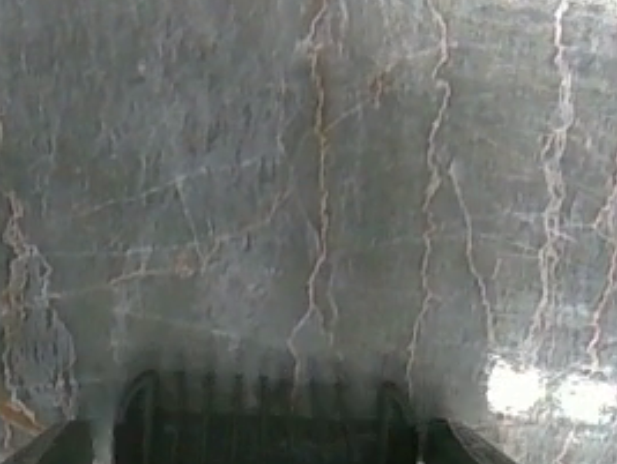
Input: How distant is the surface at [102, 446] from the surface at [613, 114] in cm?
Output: 10 centimetres
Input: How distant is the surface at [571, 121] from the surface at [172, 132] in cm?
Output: 6 centimetres
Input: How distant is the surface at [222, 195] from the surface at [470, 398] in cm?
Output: 5 centimetres
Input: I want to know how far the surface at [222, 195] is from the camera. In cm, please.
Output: 14 centimetres
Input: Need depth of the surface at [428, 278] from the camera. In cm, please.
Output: 14 centimetres
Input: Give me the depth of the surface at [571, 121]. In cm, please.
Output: 13 centimetres
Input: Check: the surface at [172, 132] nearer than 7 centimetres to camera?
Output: no
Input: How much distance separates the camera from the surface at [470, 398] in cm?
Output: 15 centimetres
